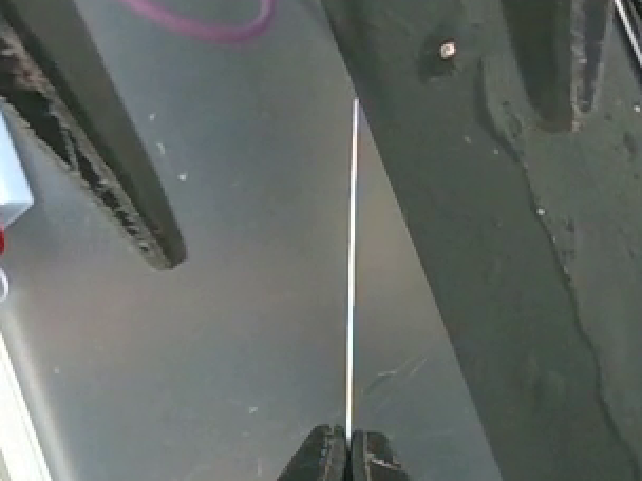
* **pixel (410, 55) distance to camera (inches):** 16.8
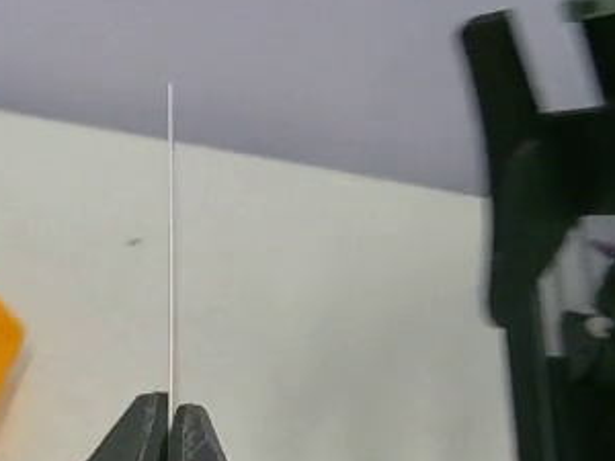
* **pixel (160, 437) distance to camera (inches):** 4.6
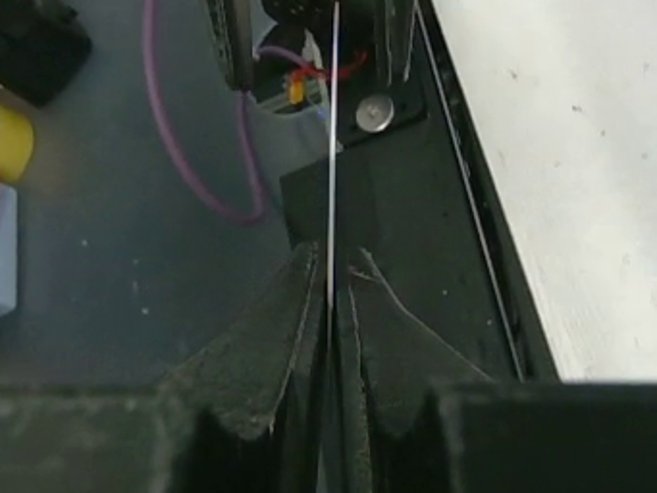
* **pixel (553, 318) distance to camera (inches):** 17.7
